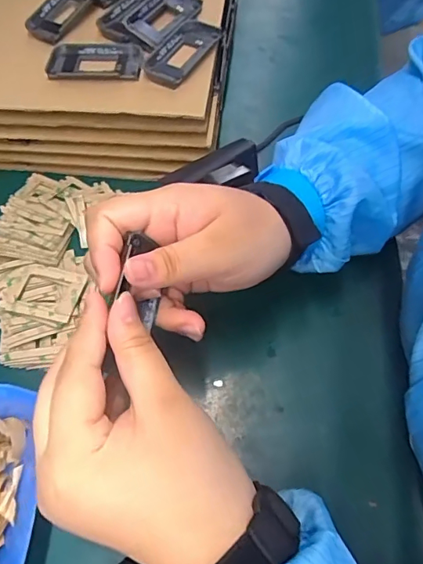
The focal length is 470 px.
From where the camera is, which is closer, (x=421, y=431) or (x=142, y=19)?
(x=421, y=431)

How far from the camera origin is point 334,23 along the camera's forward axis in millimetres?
582

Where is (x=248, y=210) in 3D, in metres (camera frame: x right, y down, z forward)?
(0.021, -0.041, 0.268)

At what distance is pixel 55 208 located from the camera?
40.0 centimetres

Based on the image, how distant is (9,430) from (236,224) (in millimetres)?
194

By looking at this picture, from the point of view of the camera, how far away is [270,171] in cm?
32.8

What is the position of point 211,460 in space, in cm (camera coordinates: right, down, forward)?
(0.0, 7.8, 20.9)

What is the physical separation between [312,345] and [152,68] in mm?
252

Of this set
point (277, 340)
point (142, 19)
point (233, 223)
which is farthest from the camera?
point (142, 19)

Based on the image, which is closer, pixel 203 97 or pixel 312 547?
pixel 312 547

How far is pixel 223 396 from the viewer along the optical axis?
13.05 inches

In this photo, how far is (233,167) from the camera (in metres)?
0.32

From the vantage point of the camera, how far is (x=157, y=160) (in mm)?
399

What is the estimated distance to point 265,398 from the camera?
0.33 metres

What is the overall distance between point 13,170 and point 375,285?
0.33 m

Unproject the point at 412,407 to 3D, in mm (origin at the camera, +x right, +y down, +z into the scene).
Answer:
(120, 75, 284)

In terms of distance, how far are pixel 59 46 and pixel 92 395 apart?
31.9 centimetres

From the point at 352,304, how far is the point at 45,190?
277 millimetres

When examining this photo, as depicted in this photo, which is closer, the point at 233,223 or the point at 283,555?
the point at 283,555

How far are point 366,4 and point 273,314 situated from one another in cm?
45.8

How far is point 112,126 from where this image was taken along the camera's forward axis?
37.8cm

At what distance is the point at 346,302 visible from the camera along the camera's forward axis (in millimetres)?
370

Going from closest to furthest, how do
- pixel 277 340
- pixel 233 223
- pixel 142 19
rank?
pixel 233 223 < pixel 277 340 < pixel 142 19
